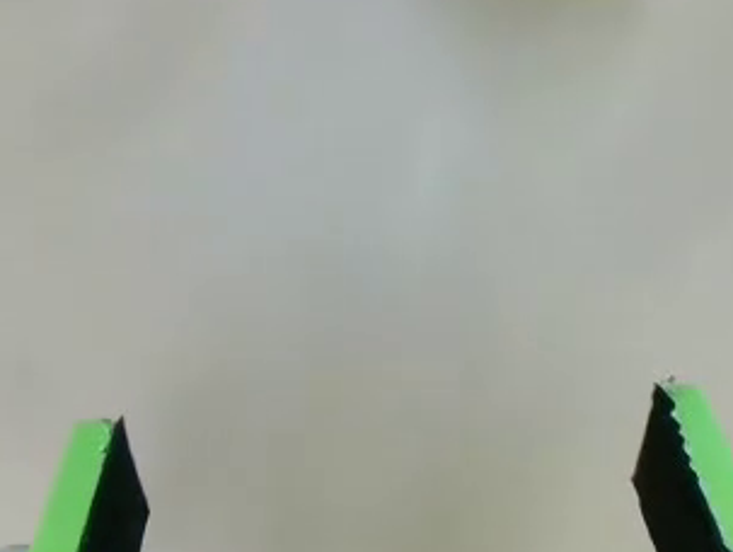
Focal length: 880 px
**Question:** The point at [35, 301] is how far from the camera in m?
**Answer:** Around 0.340 m.

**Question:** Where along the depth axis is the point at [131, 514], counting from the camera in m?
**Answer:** Around 0.140 m.

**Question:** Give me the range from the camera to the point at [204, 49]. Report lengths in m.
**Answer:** Around 0.337 m.

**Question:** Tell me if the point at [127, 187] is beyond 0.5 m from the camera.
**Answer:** Nope.

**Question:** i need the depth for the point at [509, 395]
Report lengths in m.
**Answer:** Around 0.349 m.

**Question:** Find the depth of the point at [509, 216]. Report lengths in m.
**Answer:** Around 0.345 m.

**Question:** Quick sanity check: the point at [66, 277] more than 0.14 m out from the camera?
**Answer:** Yep.

